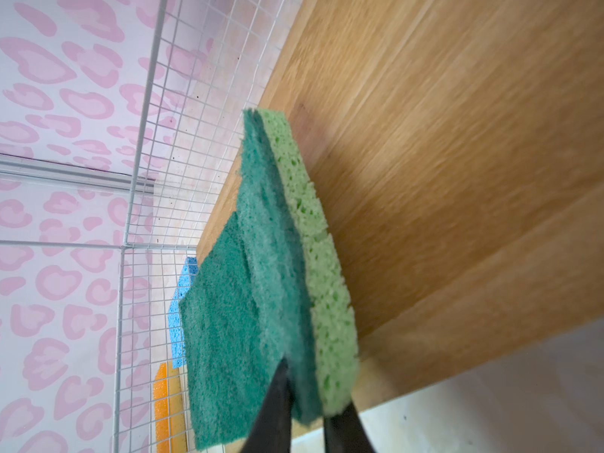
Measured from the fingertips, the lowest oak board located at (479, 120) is 3.9 inches away.
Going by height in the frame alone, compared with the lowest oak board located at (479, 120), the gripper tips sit lower.
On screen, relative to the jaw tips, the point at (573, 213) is higher.
